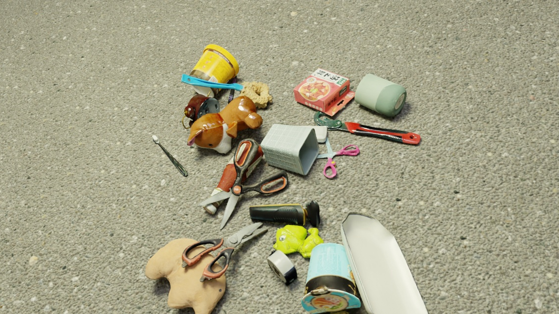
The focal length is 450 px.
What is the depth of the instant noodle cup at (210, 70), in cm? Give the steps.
Opposite edges: (225, 49), (199, 94)
Actual size across the view ≈ 15.1 cm
Size in the image = √((225 - 199)² + (94 - 49)²) = 52 px
Depth = focal length × actual size / size in the image = 450 × 15.1 / 52 = 130.7 cm
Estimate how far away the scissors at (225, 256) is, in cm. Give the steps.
Opposite edges: (182, 259), (268, 230)
Actual size across the view ≈ 19.3 cm
Size in the image = √((268 - 182)² + (259 - 230)²) = 91 px
Depth = focal length × actual size / size in the image = 450 × 19.3 / 91 = 95.4 cm
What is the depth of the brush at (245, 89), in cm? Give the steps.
Opposite edges: (182, 75), (271, 98)
Actual size across the view ≈ 25.4 cm
Size in the image = √((271 - 182)² + (98 - 75)²) = 92 px
Depth = focal length × actual size / size in the image = 450 × 25.4 / 92 = 124.2 cm
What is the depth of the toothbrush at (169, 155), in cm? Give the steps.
Opposite edges: (152, 135), (187, 176)
Actual size across the view ≈ 14.5 cm
Size in the image = √((187 - 152)² + (176 - 135)²) = 54 px
Depth = focal length × actual size / size in the image = 450 × 14.5 / 54 = 120.8 cm
